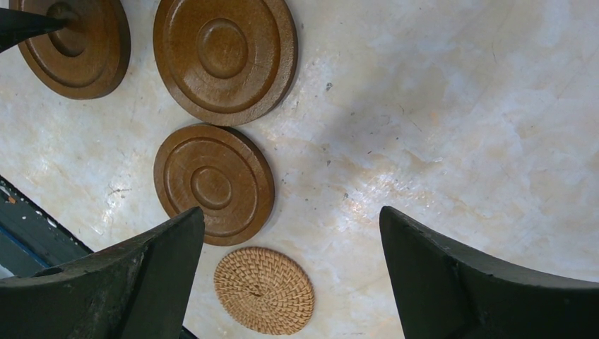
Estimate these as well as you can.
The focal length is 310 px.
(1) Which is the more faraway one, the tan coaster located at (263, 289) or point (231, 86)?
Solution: tan coaster located at (263, 289)
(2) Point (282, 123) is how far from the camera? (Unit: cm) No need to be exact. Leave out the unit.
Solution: 23
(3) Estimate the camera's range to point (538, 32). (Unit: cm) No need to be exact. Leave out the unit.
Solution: 18
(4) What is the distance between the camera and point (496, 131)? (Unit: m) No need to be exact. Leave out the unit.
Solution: 0.20
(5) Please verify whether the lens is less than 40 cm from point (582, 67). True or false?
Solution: True.
